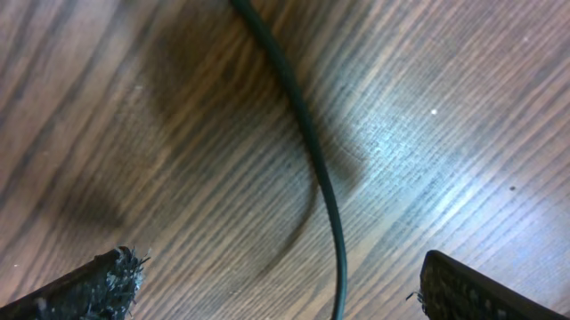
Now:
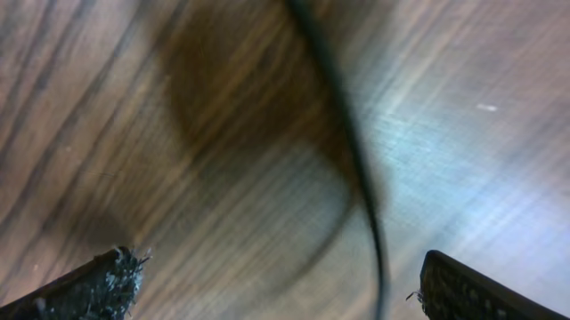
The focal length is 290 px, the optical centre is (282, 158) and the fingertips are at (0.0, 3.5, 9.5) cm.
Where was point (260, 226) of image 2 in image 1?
[230, 220]
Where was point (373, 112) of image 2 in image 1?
[328, 115]
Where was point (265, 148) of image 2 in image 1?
[231, 150]
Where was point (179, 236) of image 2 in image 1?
[155, 231]
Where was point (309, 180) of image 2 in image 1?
[274, 178]
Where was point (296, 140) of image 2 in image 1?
[260, 141]
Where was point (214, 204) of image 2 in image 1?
[186, 200]
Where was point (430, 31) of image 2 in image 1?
[374, 45]
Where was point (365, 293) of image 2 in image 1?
[331, 282]
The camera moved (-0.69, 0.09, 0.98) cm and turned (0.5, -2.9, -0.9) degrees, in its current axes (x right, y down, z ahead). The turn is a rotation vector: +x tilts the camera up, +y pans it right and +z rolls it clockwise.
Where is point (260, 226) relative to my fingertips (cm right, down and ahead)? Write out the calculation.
In image 1: (230, 220)
Lens distortion: small
Corrected for the turn = (230, 220) rotated by (-0.5, 2.9, 0.9) degrees = (244, 221)
Shift in x = 244 - 260 = -16 px
Pixels from centre = 244 - 282 = -38 px
Depth = (focal length * move right - pixels from centre * move ahead) / shift = (290 * (-0.69) - (-38) * 0.98) / (-16) = (-200.1 - (-37.24)) / (-16) = -162.86 / (-16) = 10.2 cm
Right of the camera = (x - centre x) * depth / focal length = (260 - 282) * 10.2 / 290 = -0.8 cm
Down from the camera = (y - centre y) * depth / focal length = (226 - 158) * 10.2 / 290 = 2.4 cm
Offset = (right, down, depth) - fingertips = (-0.8, 2.4, 10.2) - (0.0, 3.5, 9.5) = (-0.8, -1.1, 0.7) cm
Would closing now pinch that exact spot? maybe
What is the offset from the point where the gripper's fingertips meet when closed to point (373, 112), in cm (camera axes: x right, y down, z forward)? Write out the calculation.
In image 1: (328, 115)
Lens distortion: small
Corrected for the turn = (328, 115) rotated by (-0.5, 2.9, 0.9) degrees = (344, 118)
Shift in x = 344 - 373 = -29 px
Pixels from centre = 344 - 282 = 62 px
Depth = (focal length * move right - pixels from centre * move ahead) / shift = (290 * (-0.69) - 62 * 0.98) / (-29) = (-200.1 - 60.76) / (-29) = -260.86 / (-29) = 9.0 cm
Right of the camera = (x - centre x) * depth / focal length = (373 - 282) * 9.0 / 290 = 2.8 cm
Down from the camera = (y - centre y) * depth / focal length = (112 - 158) * 9.0 / 290 = -1.4 cm
Offset = (right, down, depth) - fingertips = (2.8, -1.4, 9.0) - (0.0, 3.5, 9.5) = (2.8, -4.9, -0.5) cm
Would closing now pinch that exact spot? no
